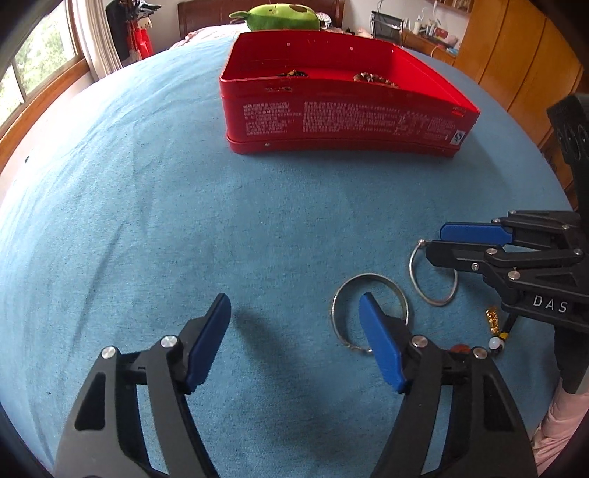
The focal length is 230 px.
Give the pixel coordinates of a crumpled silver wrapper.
I don't see the crumpled silver wrapper anywhere in the frame.
